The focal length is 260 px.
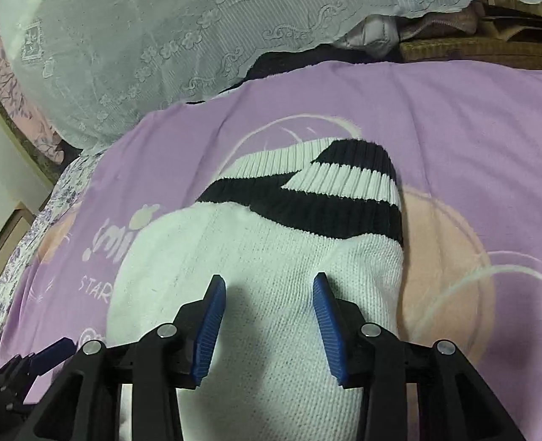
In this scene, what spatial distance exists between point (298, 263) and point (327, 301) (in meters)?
0.034

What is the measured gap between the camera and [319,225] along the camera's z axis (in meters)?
0.136

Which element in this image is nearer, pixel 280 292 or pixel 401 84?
pixel 280 292

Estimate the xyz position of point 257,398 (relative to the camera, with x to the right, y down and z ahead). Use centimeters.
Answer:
(-0.5, 7.0, 8.5)

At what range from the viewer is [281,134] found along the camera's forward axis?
0.271 meters

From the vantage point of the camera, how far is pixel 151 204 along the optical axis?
289mm

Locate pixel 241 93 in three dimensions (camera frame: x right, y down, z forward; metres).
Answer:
(-0.047, -0.204, 0.384)

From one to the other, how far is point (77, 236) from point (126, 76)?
0.421 m

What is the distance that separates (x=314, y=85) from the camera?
294 millimetres

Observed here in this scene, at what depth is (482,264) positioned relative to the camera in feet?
0.347

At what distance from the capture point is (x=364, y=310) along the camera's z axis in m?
0.096

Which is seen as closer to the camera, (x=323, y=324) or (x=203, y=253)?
(x=323, y=324)

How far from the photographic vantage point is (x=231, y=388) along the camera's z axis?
9.0cm

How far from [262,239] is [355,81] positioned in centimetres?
21.8

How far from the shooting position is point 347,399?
0.247 ft

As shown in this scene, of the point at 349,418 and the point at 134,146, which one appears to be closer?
the point at 349,418

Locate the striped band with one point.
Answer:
(332,190)

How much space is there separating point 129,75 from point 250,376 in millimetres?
688

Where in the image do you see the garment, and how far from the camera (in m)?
[269,267], 0.130 m
